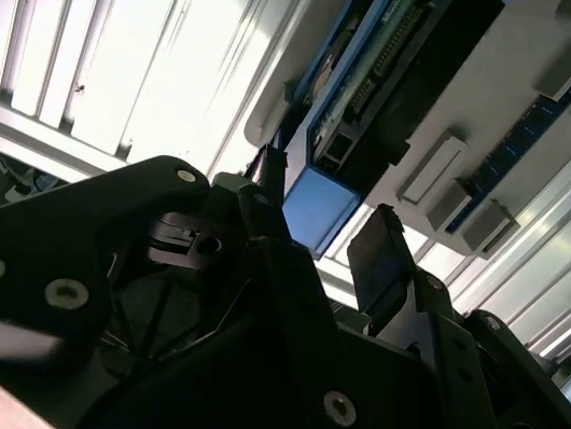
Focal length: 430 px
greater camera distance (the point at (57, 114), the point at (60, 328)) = point at (57, 114)
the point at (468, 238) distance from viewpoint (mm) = 318
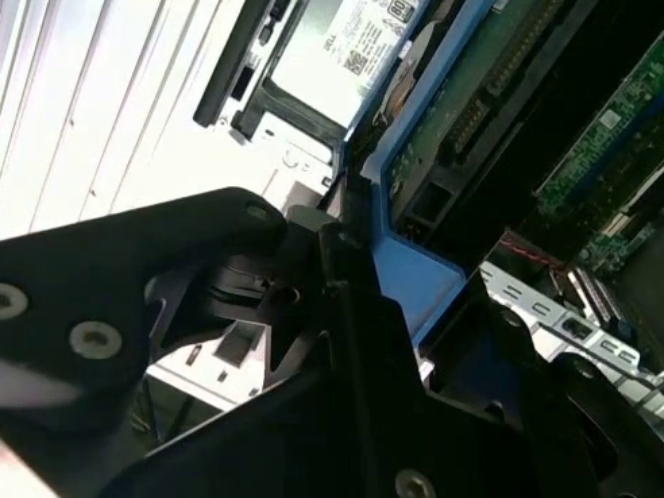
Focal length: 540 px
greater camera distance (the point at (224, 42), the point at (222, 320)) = point at (224, 42)
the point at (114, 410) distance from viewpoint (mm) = 70
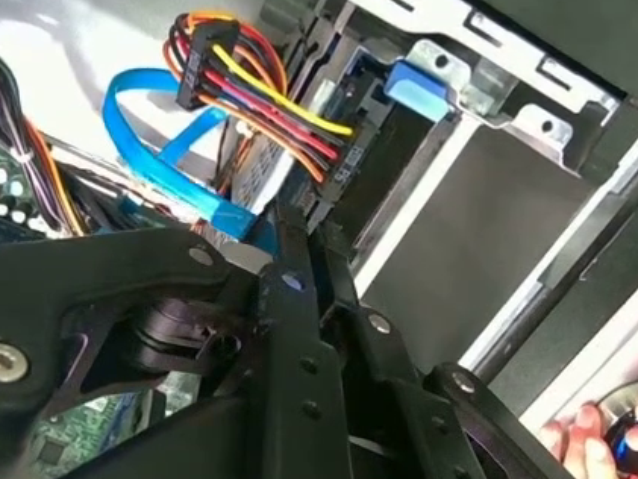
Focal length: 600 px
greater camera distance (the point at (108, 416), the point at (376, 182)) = point at (108, 416)
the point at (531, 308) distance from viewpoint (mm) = 185
